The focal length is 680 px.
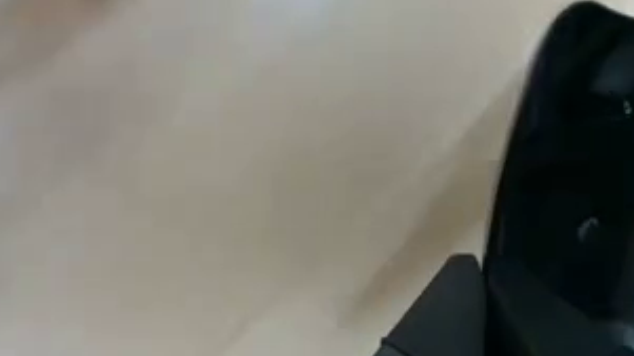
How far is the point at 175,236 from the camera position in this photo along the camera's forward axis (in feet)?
0.546

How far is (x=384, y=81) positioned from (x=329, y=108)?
17 mm

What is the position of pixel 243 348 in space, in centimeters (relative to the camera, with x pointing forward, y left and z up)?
(17.4, 1.7, -4.2)

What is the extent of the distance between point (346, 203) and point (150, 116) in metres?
0.052

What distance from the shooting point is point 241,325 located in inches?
6.82

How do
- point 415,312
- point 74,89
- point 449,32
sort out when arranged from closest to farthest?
point 415,312 → point 74,89 → point 449,32

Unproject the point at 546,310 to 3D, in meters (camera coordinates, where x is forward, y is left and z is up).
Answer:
(0.082, -0.029, -0.017)

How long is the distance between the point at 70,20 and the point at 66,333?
0.069 meters

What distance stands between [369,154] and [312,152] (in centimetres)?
1.6

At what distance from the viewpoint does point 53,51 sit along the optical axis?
0.507 feet

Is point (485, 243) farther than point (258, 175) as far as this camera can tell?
Yes

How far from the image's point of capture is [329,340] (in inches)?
7.13

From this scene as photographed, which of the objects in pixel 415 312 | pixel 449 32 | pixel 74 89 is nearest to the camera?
pixel 415 312

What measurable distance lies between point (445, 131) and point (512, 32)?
3.6cm

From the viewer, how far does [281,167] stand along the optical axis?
17.3 cm

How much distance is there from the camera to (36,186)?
156mm

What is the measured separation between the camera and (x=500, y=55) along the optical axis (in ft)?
0.622

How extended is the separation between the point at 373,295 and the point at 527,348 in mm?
112

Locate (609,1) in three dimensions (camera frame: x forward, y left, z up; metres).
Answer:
(0.200, -0.091, 0.055)

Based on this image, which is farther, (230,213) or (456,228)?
(456,228)

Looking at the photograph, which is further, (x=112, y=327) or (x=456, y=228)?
(x=456, y=228)

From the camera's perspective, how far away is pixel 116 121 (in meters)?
0.160

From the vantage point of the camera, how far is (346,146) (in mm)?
177
